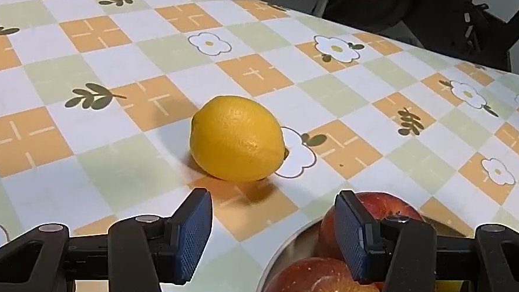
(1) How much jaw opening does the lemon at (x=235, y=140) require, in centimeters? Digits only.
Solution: 6.1
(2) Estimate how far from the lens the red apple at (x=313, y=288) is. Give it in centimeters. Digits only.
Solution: 18.4
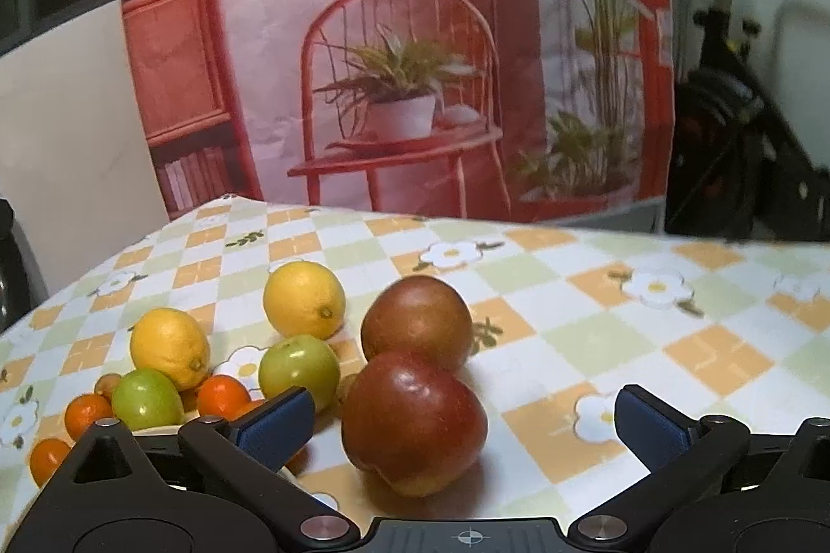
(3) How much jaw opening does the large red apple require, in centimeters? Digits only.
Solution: 6.0
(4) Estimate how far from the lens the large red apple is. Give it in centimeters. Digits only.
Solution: 17.4
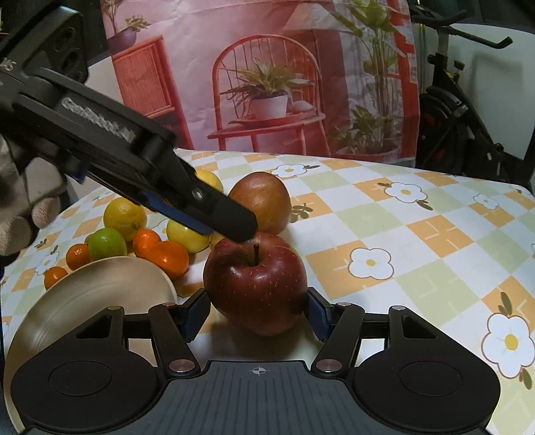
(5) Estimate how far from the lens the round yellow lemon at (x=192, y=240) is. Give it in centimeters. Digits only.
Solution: 23.1
